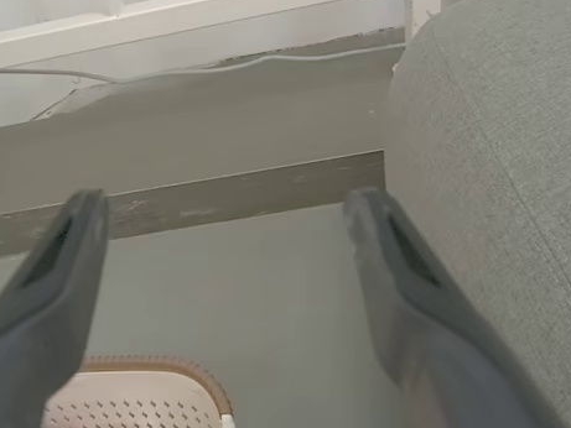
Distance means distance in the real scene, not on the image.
As the crow flies, point 226,12 to point 432,401 is 740 mm.
The camera's distance to point 465,17 comes out to 455 mm.
Measured from the camera, point 395,30 is 977 mm away.
In camera coordinates, point 432,401 has a depth of 79 mm.
From the viewpoint of this photo, point 51,177 is 821 mm away.
